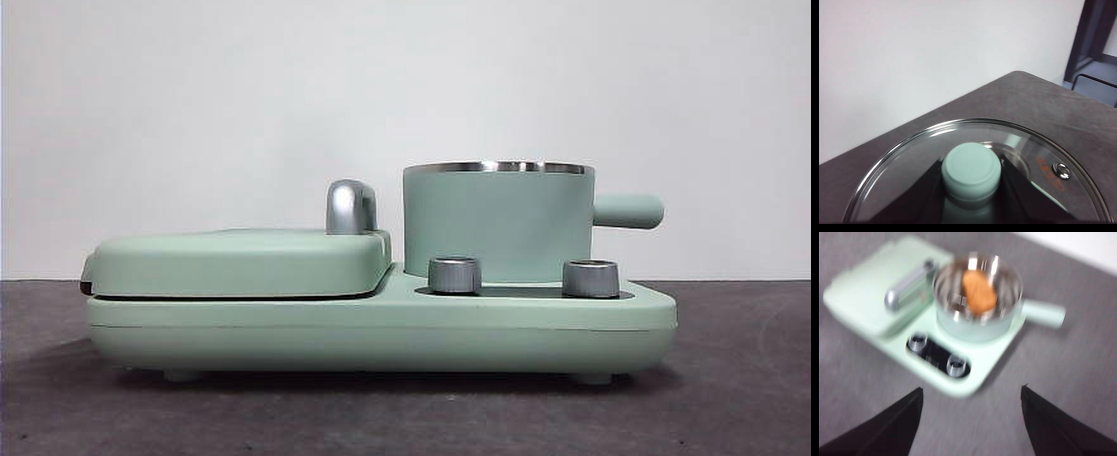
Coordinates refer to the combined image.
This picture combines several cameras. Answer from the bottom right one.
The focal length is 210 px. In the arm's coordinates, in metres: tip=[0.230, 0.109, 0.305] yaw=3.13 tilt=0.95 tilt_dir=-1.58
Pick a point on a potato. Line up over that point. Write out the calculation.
Potato: at (978, 291)
Spot straight below the gripper: (969, 452)
Gap right in the image ≈ 0.011 m
Gap up in the image ≈ 0.234 m
Image right, in the arm's axes = (cos(yaw), sin(yaw)) = (cos(3.13), sin(3.13)) = (-1.000, 0.012)
Image up, in the arm's axes = (-sin(yaw), cos(yaw)) = (-0.012, -1.000)
Move = gap right × image right + gap up × image up = 0.011 × (-1.000, 0.012) + 0.234 × (-0.012, -1.000) = (-0.014, -0.234) m
New position = tip + move = (0.230, 0.109) + (-0.014, -0.234) = (0.216, -0.125) m
Distance to move = √((-0.014)² + (-0.234)²) = 0.234 m
Lined up already (within 0.02 m)? 0.234 ≥ 0.02, so no
